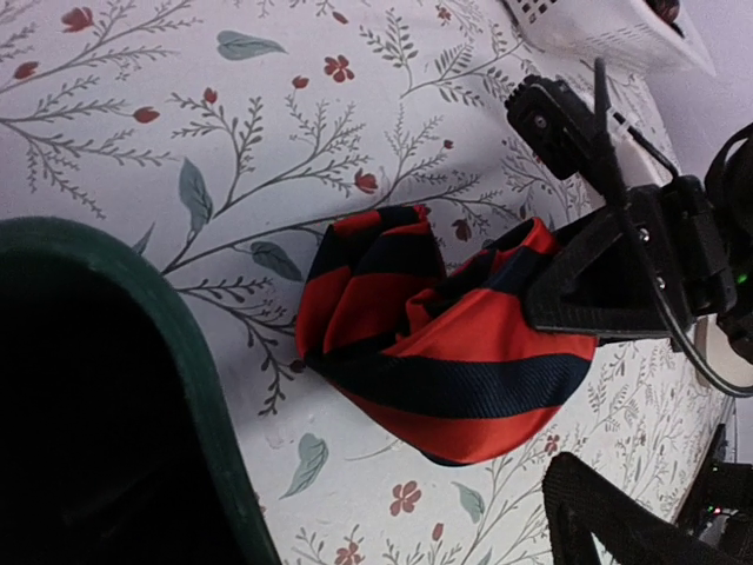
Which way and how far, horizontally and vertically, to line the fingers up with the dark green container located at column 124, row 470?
Slide 0.083 m to the left and 0.016 m down.
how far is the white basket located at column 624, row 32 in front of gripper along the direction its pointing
The white basket: 0.200 m.
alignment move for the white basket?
0.175 m to the right and 0.153 m up should do it.
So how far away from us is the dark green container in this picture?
Around 0.105 m.
